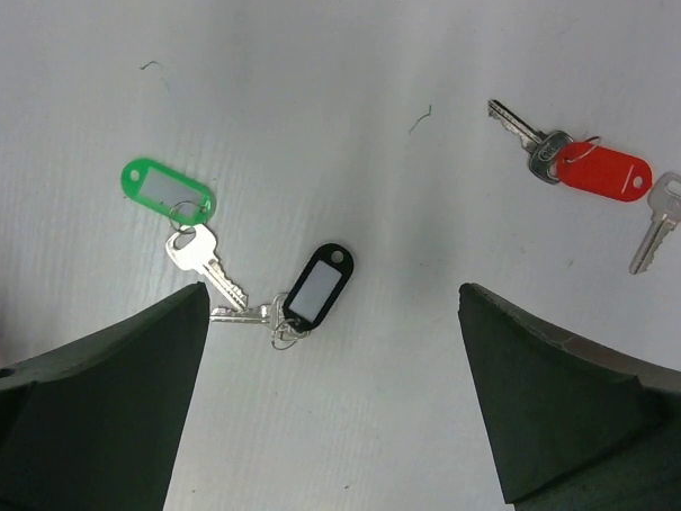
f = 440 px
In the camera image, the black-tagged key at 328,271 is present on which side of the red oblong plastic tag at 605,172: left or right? Left.
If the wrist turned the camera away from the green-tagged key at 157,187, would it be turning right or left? Right.
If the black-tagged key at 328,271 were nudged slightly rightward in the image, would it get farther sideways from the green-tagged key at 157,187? Yes.
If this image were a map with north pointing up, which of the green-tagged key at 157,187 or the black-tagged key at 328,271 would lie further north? The green-tagged key.
